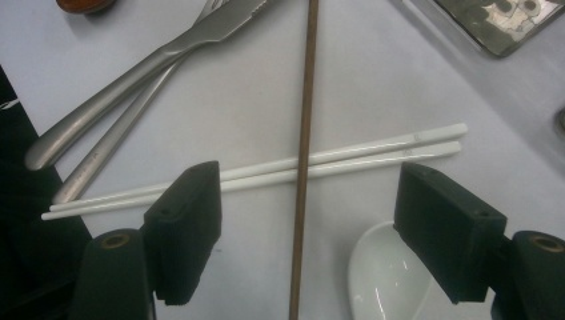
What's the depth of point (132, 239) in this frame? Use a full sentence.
From where the picture was taken, point (132, 239) is about 2.6 inches away.
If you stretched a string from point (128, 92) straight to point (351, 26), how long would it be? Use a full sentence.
Point (128, 92) and point (351, 26) sit about 6.0 inches from each other.
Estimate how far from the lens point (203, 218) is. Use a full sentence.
Relative to the camera, point (203, 218) sits at a depth of 3.2 inches.
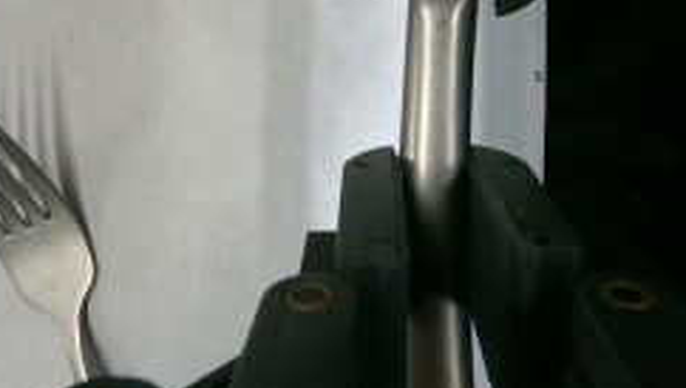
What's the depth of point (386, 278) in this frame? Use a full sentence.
From where the picture was taken, point (386, 278) is about 2.7 inches away.
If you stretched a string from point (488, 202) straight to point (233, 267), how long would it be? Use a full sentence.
Point (488, 202) and point (233, 267) sit about 4.2 inches from each other.
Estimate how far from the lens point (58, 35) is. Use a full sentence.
Relative to the camera, point (58, 35) sits at a depth of 6.8 inches.
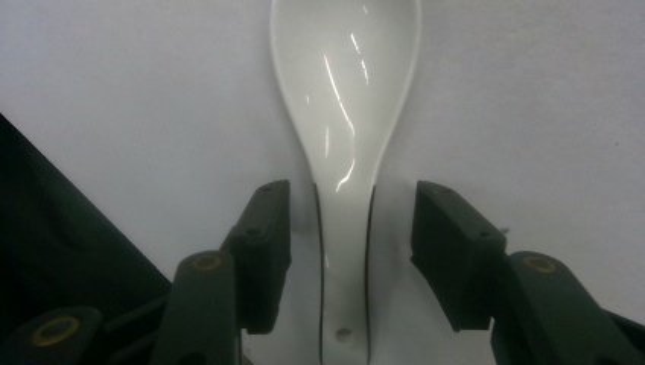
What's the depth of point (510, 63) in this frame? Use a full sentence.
From where the picture was taken, point (510, 63) is about 4.3 inches away.
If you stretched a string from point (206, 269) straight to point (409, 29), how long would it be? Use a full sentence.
Point (206, 269) and point (409, 29) sit about 3.0 inches from each other.
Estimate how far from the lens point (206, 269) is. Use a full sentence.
Relative to the camera, point (206, 269) sits at a depth of 2.5 inches.
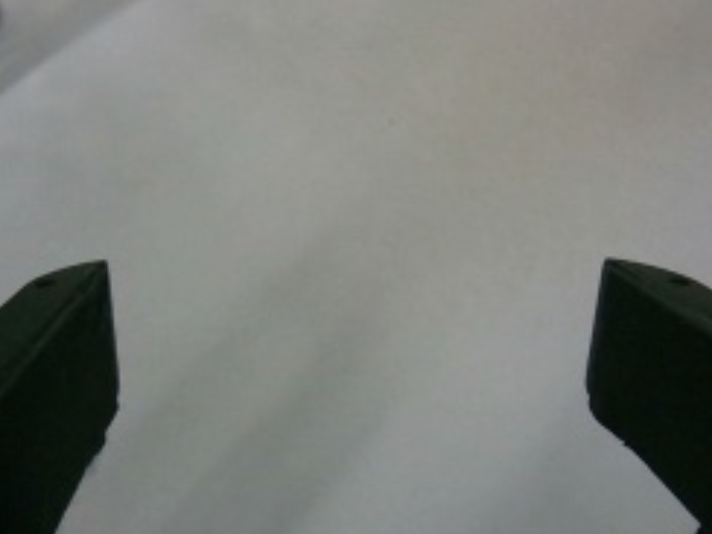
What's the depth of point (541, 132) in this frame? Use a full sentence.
From where the picture was taken, point (541, 132) is about 8.7 inches away.
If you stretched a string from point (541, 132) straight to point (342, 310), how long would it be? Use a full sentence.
Point (541, 132) and point (342, 310) sit about 3.8 inches from each other.
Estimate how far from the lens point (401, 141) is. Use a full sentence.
Relative to the camera, point (401, 141) sits at a depth of 8.4 inches.
